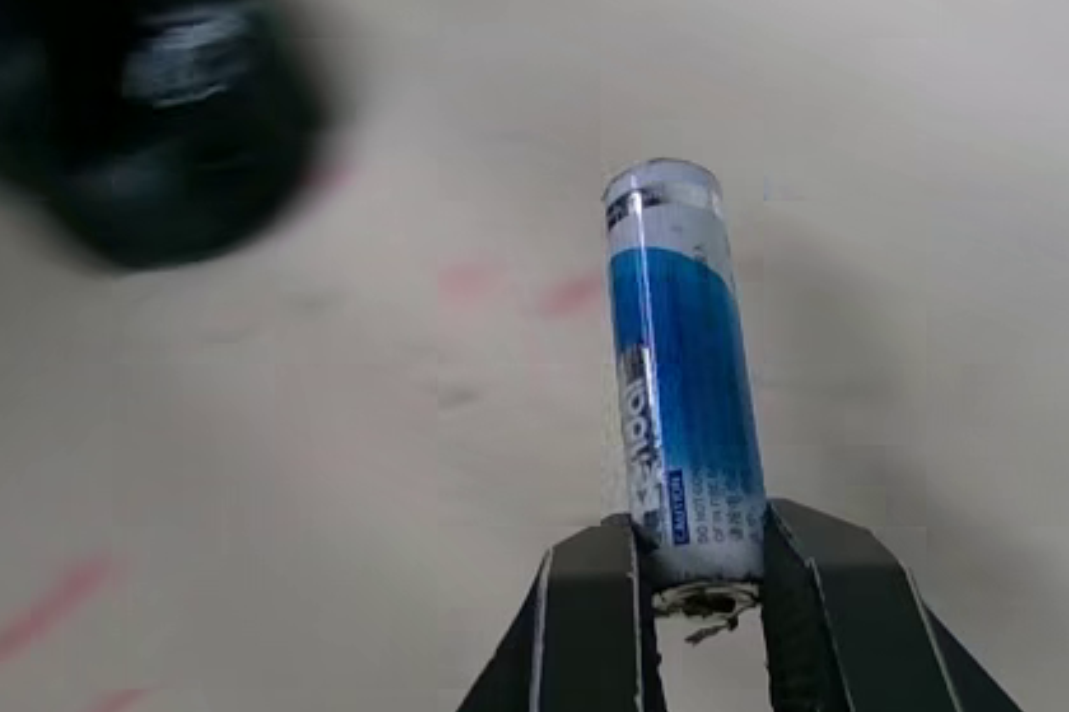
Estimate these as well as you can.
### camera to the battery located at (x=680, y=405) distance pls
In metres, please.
about 0.100 m

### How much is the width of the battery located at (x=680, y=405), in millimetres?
about 14 mm

